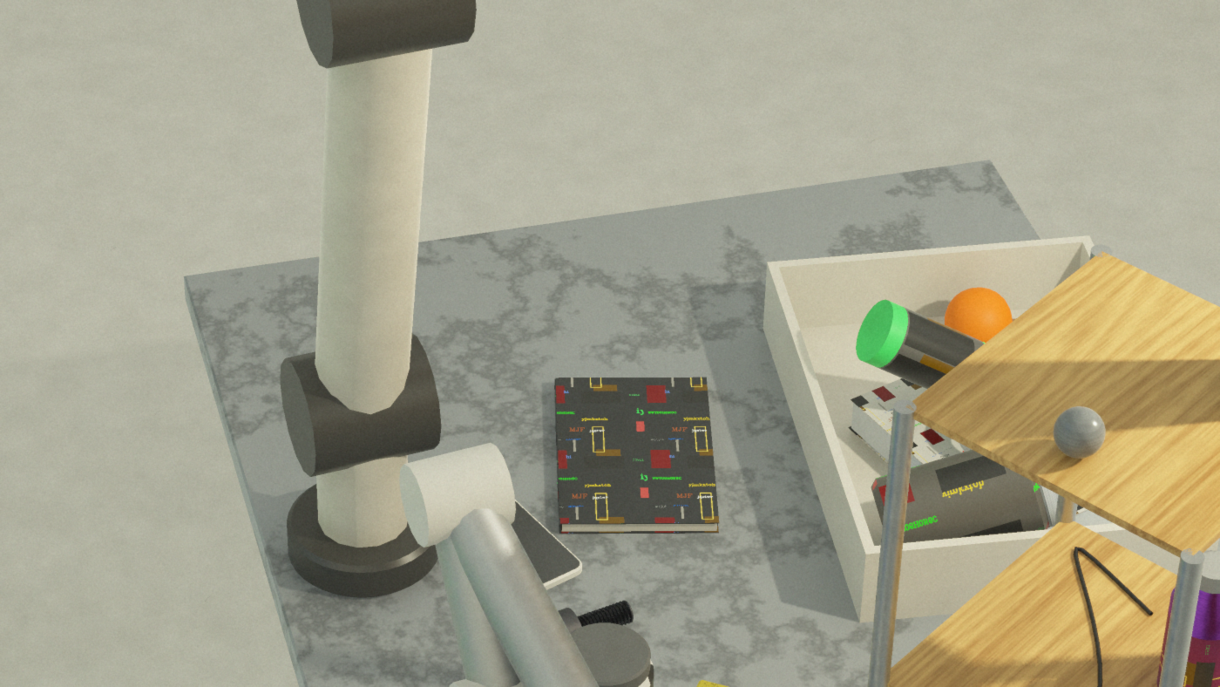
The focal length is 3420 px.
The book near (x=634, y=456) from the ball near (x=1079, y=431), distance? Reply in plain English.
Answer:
From the book near (x=634, y=456) to the ball near (x=1079, y=431) it is 0.82m.
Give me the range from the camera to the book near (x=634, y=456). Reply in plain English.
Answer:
From where the picture was taken, the book near (x=634, y=456) is about 2.95m away.
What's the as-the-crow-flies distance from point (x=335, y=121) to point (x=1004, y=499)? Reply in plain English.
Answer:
A straight line from point (x=335, y=121) to point (x=1004, y=499) would be 0.66m long.
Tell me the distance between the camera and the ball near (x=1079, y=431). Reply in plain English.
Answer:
Seen from the camera, the ball near (x=1079, y=431) lies at a depth of 2.18m.
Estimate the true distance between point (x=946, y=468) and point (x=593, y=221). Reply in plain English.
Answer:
Measured point to point, point (x=946, y=468) and point (x=593, y=221) are 0.57m apart.
